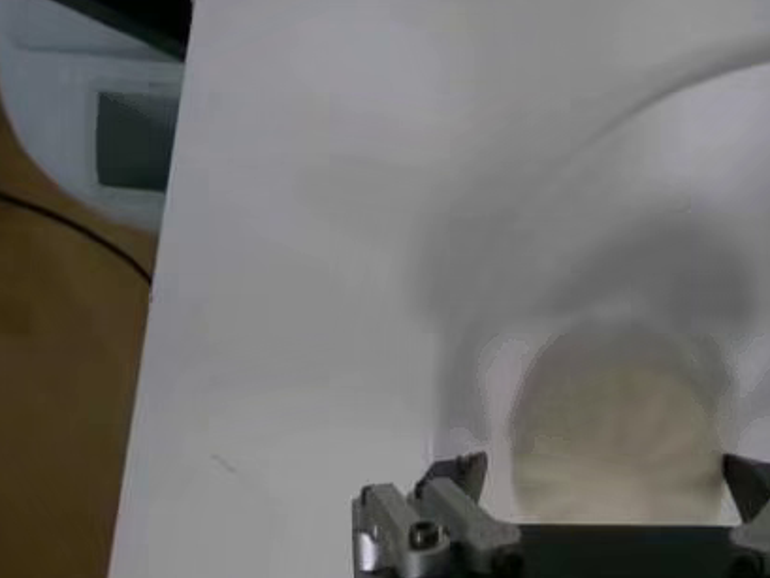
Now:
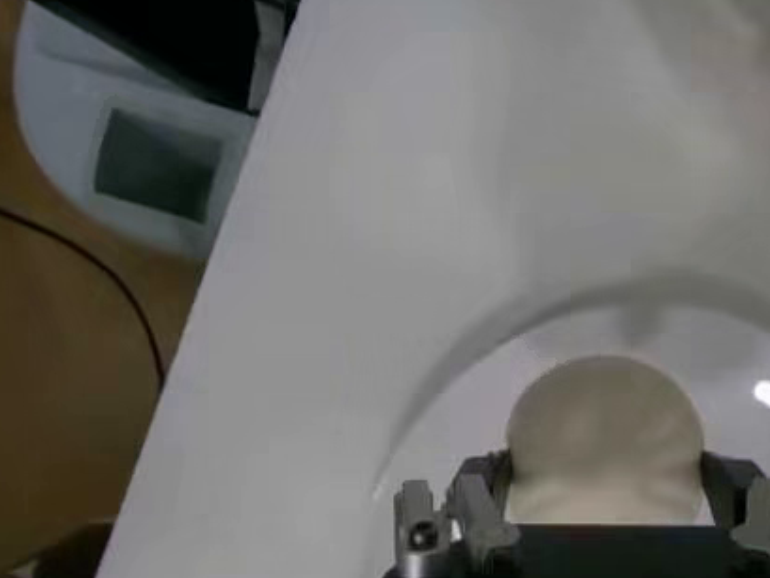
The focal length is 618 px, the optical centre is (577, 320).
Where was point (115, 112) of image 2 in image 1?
[102, 94]
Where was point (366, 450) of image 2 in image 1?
[419, 346]
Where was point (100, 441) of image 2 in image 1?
hidden
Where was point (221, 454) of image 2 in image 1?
[236, 380]
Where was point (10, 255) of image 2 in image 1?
[42, 276]
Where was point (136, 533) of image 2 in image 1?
[150, 496]
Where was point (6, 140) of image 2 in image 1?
[14, 158]
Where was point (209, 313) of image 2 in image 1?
[189, 203]
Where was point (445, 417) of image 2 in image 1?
[516, 274]
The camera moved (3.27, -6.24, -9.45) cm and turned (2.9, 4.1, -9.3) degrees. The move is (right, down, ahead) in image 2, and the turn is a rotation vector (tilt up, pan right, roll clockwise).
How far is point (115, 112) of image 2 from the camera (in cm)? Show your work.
In image 1: (102, 94)
Lens distortion: small
Without the rotation = (102, 94) rotated by (-2.9, -4.1, 9.3) degrees = (82, 37)
Disparity in y = 37 − 112 = -75 px
Pixels from centre = 37 − 320 = -283 px
Depth = (focal length × move down − pixels from centre × move ahead) / disparity = (618 × (-6.24) − (-283) × (-9.45)) / (-75) = (-3856.32 − 2674.35) / (-75) = -6530.67 / (-75) = 87.1 cm
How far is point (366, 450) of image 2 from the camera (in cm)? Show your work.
In image 1: (419, 346)
Lens distortion: small
Without the rotation = (419, 346) rotated by (-2.9, -4.1, 9.3) degrees = (366, 348)
Disparity in y = 348 − 450 = -102 px
Pixels from centre = 348 − 320 = 28 px
Depth = (focal length × move down − pixels from centre × move ahead) / disparity = (618 × (-6.24) − 28 × (-9.45)) / (-102) = (-3856.32 − (-264.6)) / (-102) = -3591.72 / (-102) = 35.2 cm
